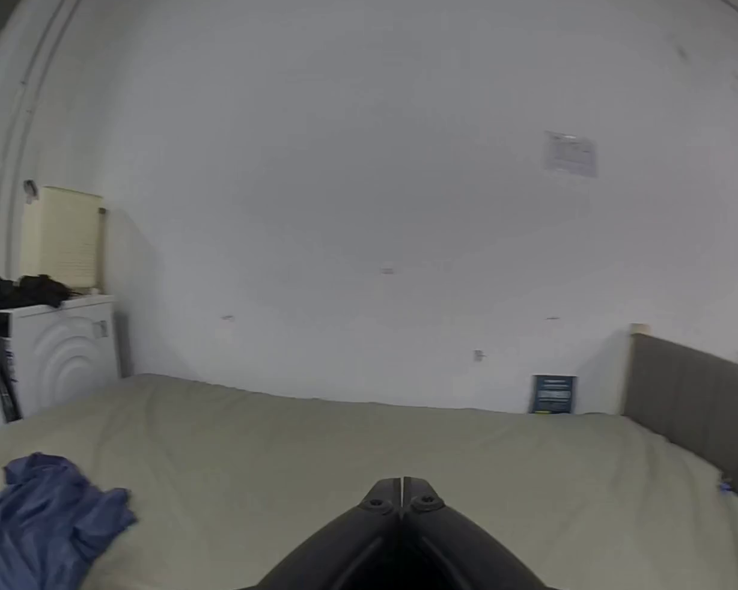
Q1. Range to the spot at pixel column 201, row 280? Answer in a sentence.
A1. The depth is 136 cm.

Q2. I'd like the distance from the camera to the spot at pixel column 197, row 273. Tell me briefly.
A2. About 136 cm.

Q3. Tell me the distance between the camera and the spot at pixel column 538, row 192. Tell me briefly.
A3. Close to 113 cm.

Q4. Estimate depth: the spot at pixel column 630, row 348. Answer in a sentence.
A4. The camera is 100 cm from the spot at pixel column 630, row 348.

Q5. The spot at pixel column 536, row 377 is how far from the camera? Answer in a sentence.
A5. The spot at pixel column 536, row 377 sits about 114 cm away.

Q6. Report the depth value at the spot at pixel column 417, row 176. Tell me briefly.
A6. About 120 cm from the camera.

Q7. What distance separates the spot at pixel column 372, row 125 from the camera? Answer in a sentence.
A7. That's 122 cm.

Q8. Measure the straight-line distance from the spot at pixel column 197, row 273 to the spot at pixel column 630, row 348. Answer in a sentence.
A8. They're about 176 cm apart.

